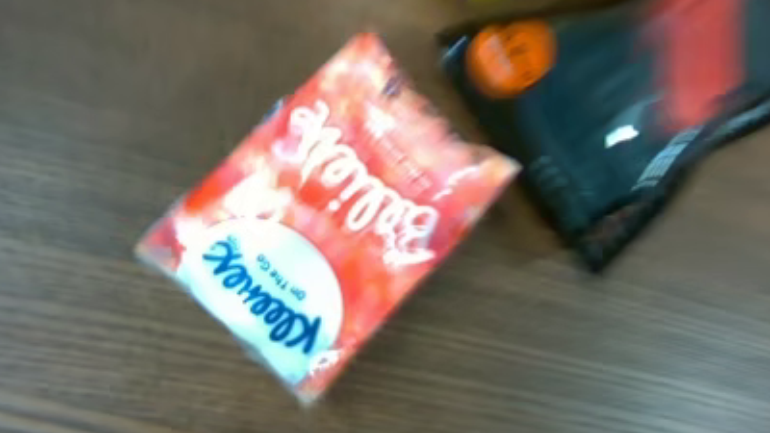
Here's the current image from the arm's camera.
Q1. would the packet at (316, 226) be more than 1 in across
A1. yes

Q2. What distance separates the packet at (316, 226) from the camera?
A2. about 131 mm

